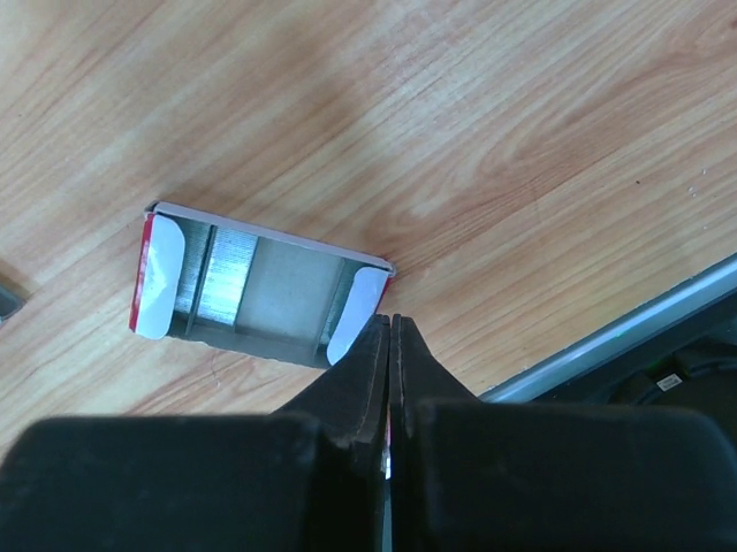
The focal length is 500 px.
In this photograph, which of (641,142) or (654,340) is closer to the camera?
(641,142)

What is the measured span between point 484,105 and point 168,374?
0.127 metres

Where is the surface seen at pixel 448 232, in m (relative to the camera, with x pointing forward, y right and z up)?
(0.149, 0.024, 0.013)

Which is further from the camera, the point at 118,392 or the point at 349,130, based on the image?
the point at 118,392

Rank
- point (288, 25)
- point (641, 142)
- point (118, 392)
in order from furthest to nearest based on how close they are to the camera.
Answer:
1. point (118, 392)
2. point (641, 142)
3. point (288, 25)

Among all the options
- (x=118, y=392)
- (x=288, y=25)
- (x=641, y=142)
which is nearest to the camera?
(x=288, y=25)

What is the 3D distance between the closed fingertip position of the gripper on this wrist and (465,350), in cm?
3.9

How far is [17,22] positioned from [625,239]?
0.574 feet

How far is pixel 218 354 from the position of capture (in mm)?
161

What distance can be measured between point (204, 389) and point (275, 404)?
0.024 m

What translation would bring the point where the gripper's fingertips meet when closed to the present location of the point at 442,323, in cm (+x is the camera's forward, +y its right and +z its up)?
(1.4, 2.4, 0.1)

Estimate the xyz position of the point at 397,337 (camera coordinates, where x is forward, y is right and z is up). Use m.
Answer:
(0.122, 0.007, -0.015)

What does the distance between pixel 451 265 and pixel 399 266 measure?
0.055 feet

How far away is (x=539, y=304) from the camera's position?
0.536ft

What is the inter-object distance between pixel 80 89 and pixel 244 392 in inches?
3.96

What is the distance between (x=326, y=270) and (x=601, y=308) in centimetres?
9.6

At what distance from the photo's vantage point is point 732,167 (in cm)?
14.8

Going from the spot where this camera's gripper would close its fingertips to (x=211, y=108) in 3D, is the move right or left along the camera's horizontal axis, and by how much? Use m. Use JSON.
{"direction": "left", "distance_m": 0.041}

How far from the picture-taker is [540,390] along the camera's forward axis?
0.179 m

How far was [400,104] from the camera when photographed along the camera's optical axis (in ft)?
0.429

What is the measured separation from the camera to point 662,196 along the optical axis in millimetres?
150

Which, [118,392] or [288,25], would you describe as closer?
[288,25]

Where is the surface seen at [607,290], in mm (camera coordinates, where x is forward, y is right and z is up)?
(163, 81, -5)

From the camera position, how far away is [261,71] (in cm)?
12.5

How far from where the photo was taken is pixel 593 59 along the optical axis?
0.426 ft

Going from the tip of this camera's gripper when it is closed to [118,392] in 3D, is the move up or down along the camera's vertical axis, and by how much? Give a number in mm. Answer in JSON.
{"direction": "down", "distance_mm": 21}

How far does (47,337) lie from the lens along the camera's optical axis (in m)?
0.152
